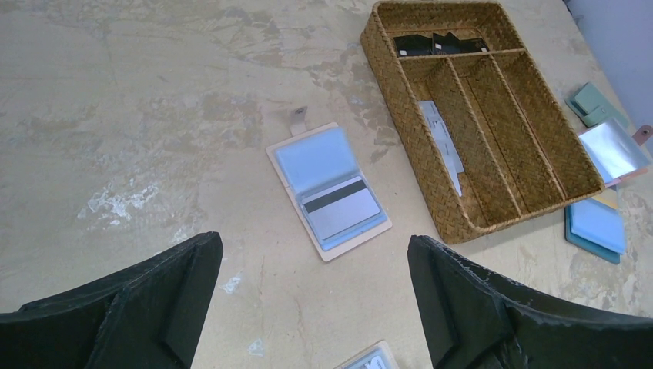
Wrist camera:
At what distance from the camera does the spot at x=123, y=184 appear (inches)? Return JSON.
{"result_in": 14.2}
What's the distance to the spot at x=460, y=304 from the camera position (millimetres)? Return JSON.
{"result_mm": 92}
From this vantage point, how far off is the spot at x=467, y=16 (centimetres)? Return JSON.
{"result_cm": 57.6}
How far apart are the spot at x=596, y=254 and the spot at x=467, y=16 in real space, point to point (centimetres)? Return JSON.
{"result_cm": 44.0}
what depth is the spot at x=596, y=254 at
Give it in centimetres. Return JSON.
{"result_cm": 50.1}
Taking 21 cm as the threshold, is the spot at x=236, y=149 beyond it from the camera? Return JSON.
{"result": true}
